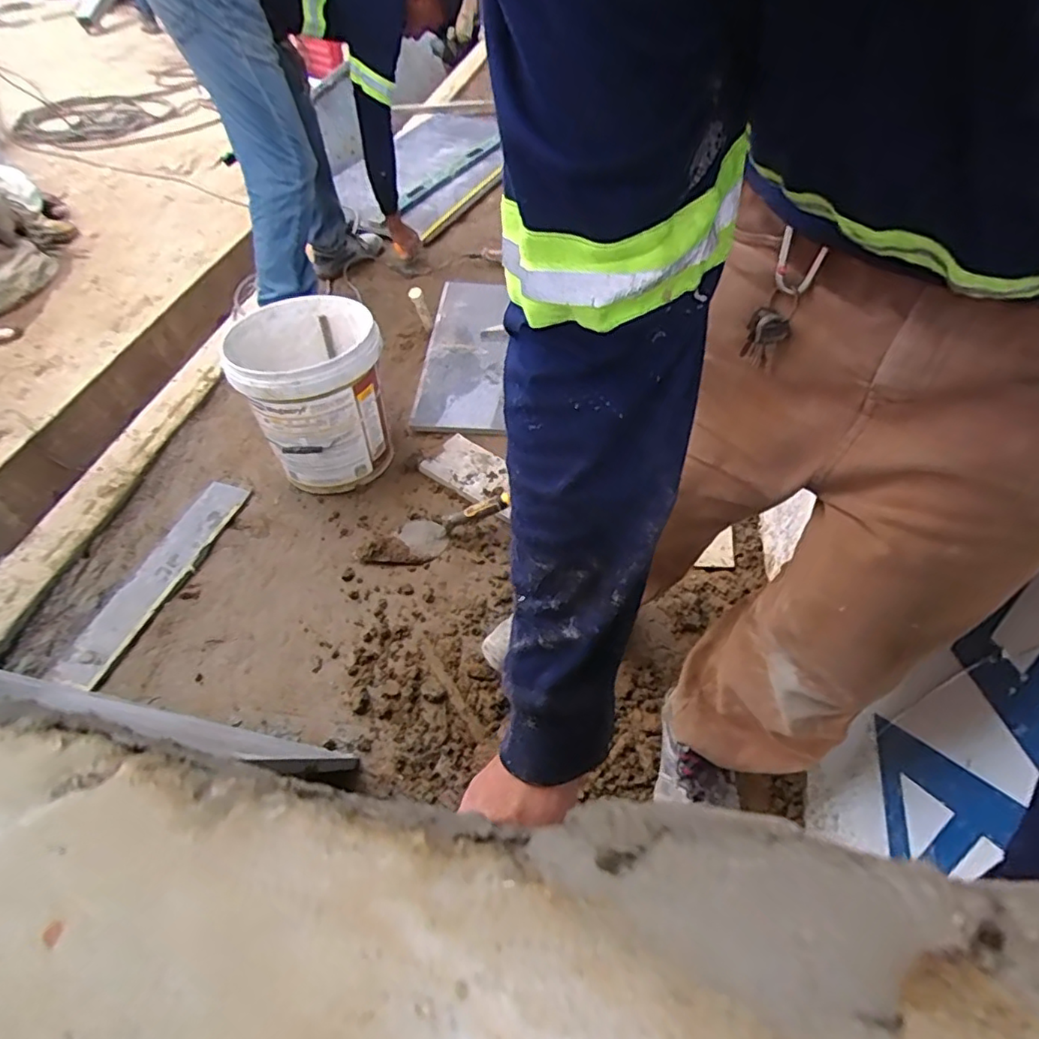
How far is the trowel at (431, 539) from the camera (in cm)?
120.1
